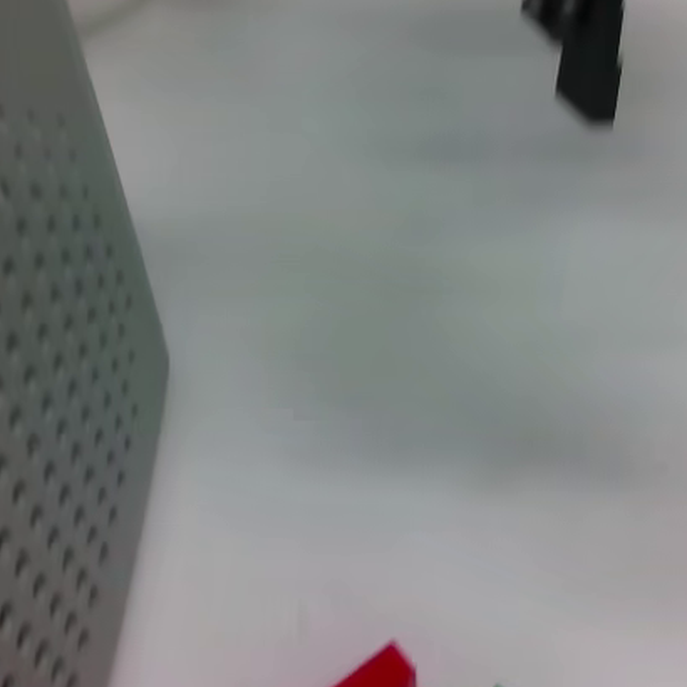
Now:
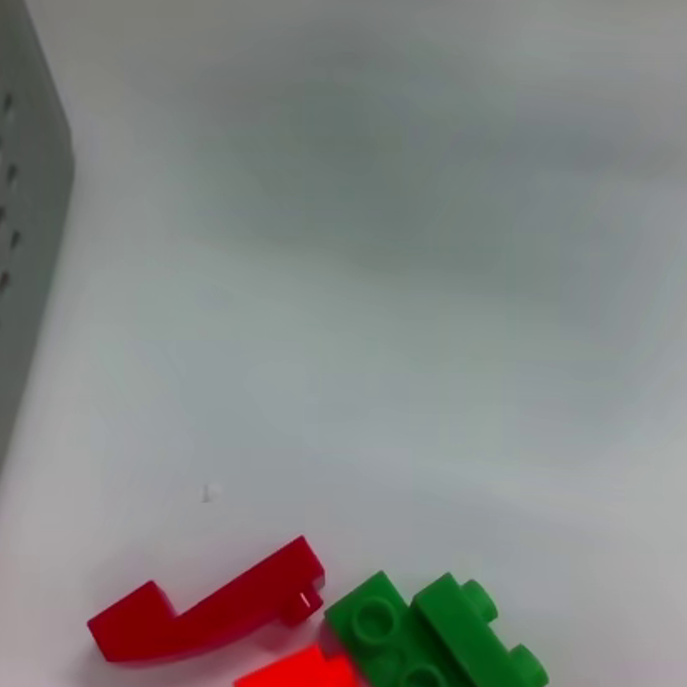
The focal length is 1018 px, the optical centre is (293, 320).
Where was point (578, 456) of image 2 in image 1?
[623, 567]
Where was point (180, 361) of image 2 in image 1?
[268, 513]
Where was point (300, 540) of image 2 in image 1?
[393, 644]
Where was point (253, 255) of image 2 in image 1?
[322, 421]
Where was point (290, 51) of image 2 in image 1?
[336, 259]
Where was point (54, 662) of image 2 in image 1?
out of view
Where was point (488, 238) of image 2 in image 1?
[519, 392]
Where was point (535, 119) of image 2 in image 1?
[545, 295]
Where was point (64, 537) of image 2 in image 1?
[181, 672]
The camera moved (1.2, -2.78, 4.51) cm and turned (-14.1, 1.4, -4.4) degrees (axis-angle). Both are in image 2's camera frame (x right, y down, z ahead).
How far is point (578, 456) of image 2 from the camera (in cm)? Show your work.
Same point in image 1: (623, 567)
Lens distortion: small
Without the rotation = (623, 567) rotated by (14.1, -1.4, 4.4) degrees = (576, 334)
Disparity in y = 334 − 456 = -122 px
Pixels from centre = 334 − 320 = 14 px
Depth = (focal length × move down − pixels from centre × move ahead) ÷ disparity = (1018 × (-2.78) − 14 × 4.51) ÷ (-122) = (-2830.04 − 63.14) ÷ (-122) = -2893.18 ÷ (-122) = 23.7 cm
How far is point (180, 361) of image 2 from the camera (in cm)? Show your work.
Same point in image 1: (268, 513)
Lens distortion: small
Without the rotation = (268, 513) rotated by (14.1, -1.4, 4.4) degrees = (239, 257)
Disparity in y = 257 − 361 = -104 px
Pixels from centre = 257 − 320 = -63 px
Depth = (focal length × move down − pixels from centre × move ahead) ÷ disparity = (1018 × (-2.78) − (-63) × 4.51) ÷ (-104) = (-2830.04 − (-284.13)) ÷ (-104) = -2545.91 ÷ (-104) = 24.5 cm
